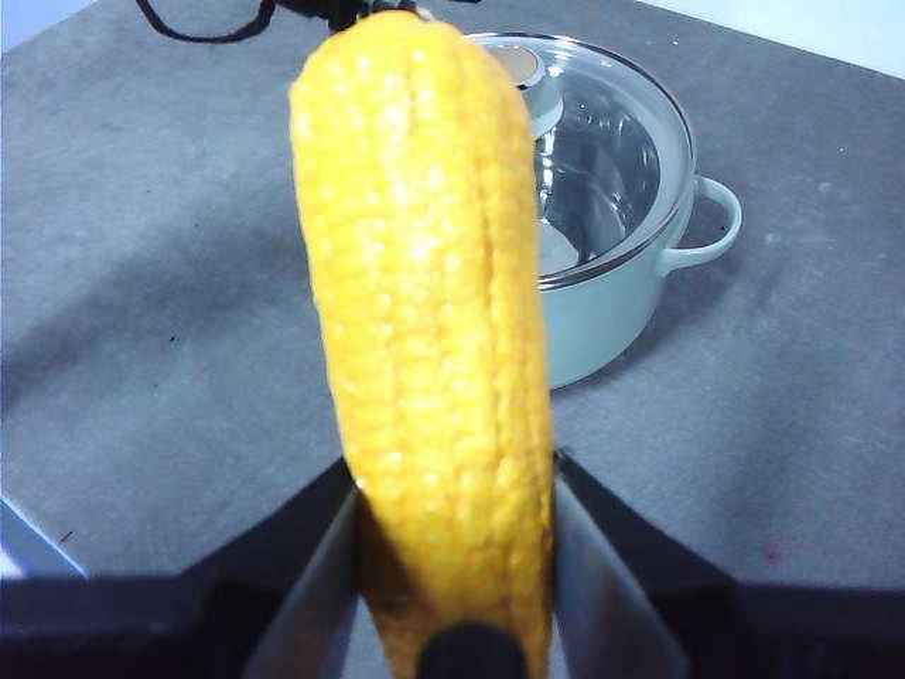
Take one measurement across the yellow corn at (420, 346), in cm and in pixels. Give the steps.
True span ≈ 3.6 cm
Endpoints: (325, 353), (545, 339)
Span in the image = √((545 - 325)² + (353 - 339)²) = 220 px
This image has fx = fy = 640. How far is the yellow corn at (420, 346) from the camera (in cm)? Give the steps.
Depth = focal length · true span / span in the image = 640 · 3.6 / 220 = 10.5 cm
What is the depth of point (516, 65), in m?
0.38
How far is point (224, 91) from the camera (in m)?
0.67
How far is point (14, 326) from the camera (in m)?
0.51
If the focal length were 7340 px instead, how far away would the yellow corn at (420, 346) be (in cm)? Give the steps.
Depth = focal length · true span / span in the image = 7340 · 3.6 / 220 = 120.1 cm
